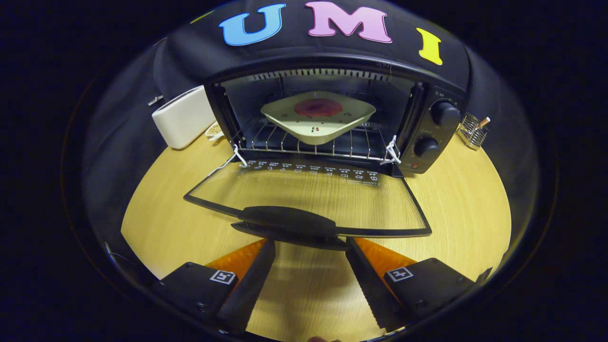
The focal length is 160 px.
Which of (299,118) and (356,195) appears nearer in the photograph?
(299,118)

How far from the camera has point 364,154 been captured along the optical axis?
0.23 m

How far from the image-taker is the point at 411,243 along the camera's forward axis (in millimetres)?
166

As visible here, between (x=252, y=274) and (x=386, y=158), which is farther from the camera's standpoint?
(x=386, y=158)

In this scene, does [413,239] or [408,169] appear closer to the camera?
[413,239]

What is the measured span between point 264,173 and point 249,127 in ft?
0.33

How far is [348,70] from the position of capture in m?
0.11

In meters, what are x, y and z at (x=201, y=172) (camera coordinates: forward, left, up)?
(0.286, 0.236, 0.013)

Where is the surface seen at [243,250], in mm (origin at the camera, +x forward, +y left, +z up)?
(113, 56, -73)

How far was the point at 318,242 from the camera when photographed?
0.443 ft

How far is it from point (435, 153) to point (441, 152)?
0.02m

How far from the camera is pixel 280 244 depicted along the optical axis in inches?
7.32

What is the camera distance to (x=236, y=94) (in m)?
0.18

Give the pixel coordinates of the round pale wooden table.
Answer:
[465, 209]

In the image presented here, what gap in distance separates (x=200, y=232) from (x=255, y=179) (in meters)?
0.15

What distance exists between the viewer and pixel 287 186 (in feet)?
0.78

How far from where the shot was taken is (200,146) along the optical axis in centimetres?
35.3

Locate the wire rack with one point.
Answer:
(318, 150)

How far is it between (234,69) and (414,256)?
0.35 meters

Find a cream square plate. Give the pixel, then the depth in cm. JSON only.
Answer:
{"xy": [317, 118], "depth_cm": 18.0}

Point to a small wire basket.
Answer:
[472,131]
